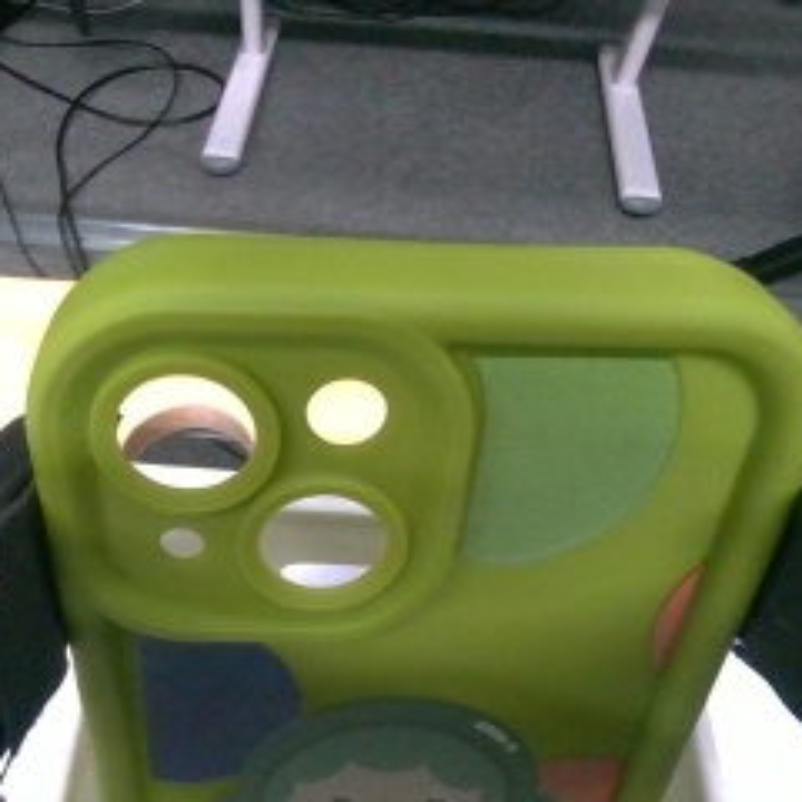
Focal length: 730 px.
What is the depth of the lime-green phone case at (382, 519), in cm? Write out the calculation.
Actual size ≈ 7.6 cm
Edge pixels: (48, 519), (783, 519)
Apparent size = 783 − 48 = 735 px
Depth = focal length × actual size ÷ apparent size = 730 × 7.6 ÷ 735 = 7.5 cm
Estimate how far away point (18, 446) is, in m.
0.082
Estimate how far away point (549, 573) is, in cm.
7.8
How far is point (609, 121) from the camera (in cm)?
139.5
